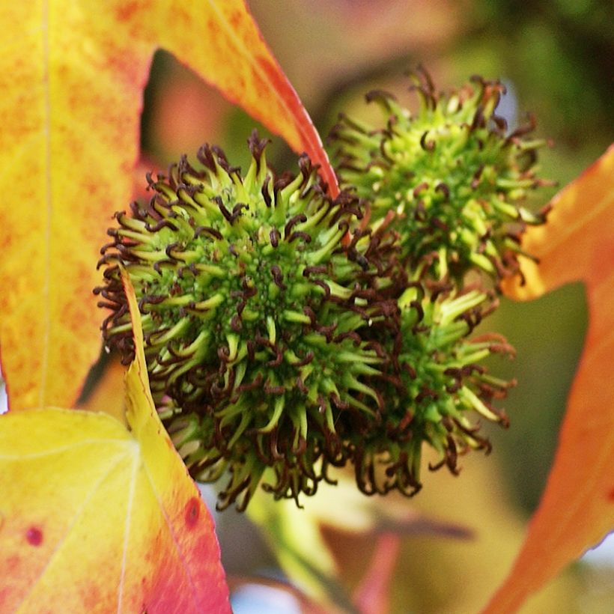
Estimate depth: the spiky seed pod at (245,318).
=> 13.4 cm.
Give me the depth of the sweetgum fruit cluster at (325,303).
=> 13.7 cm.
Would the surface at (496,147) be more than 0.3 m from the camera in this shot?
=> No.
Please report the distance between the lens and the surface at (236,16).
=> 13.7 cm.
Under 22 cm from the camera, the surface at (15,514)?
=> Yes.
